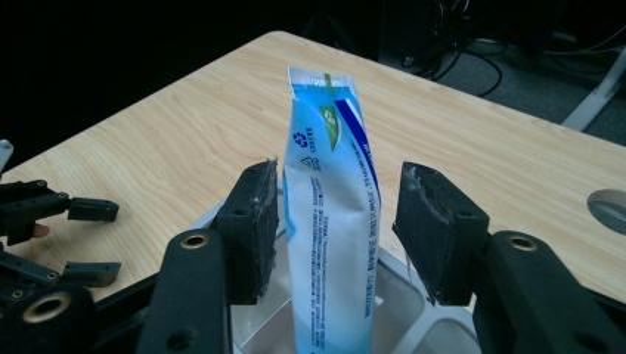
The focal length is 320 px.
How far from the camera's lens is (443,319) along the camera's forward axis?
0.124 metres

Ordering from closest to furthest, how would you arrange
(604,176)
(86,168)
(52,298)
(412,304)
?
1. (52,298)
2. (412,304)
3. (604,176)
4. (86,168)

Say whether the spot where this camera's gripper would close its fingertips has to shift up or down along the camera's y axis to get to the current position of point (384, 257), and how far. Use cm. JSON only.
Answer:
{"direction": "down", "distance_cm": 3.0}

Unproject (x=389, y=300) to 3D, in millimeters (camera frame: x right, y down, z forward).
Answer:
(36, 57, 149)

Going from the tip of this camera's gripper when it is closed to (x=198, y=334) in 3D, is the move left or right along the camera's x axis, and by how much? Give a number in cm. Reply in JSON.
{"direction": "left", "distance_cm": 2.6}

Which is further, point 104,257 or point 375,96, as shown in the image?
point 375,96

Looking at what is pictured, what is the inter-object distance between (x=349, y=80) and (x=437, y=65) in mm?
1617

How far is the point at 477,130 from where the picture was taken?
0.346 metres

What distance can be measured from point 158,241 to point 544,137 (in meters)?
0.398

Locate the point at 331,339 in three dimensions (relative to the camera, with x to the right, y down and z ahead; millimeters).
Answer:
(8, 72, 140)

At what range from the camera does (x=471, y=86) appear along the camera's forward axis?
4.776 feet

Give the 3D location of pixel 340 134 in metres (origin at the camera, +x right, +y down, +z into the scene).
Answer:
(0.010, -0.015, 0.115)

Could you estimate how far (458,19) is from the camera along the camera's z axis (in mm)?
1558

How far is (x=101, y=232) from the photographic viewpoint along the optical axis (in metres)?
0.317

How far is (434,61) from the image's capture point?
1.558m

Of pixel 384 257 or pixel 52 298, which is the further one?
pixel 384 257

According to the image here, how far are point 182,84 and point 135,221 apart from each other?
0.248 meters

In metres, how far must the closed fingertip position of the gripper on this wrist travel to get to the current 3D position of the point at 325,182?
0.012

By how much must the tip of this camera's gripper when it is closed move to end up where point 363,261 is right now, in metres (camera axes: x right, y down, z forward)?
(0.012, 0.028, 0.018)

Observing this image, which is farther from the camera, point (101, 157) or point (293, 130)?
point (101, 157)

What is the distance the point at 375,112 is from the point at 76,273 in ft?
1.080

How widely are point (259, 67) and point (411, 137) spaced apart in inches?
10.49

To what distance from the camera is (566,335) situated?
1.84 inches

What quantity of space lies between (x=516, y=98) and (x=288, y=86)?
4.293 feet

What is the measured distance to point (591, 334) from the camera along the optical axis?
4.7 cm

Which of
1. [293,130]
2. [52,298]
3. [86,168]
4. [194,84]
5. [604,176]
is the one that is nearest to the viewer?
[52,298]

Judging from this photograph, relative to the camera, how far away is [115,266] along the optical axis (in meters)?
0.264
